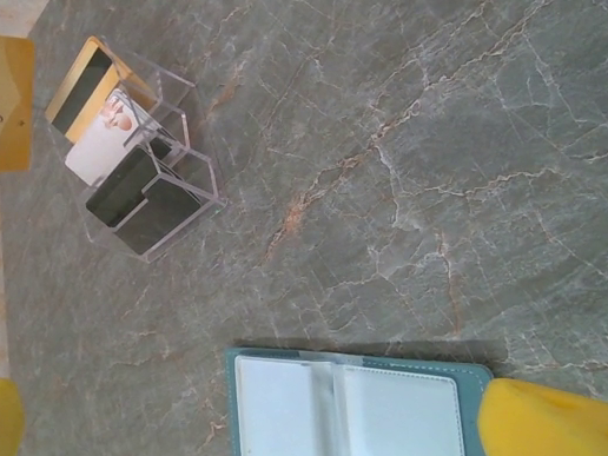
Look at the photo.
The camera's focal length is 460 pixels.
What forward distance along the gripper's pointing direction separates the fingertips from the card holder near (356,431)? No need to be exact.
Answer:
8 centimeters
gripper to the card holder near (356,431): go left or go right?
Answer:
Right
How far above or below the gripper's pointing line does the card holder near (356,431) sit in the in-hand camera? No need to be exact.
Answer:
10 centimeters down
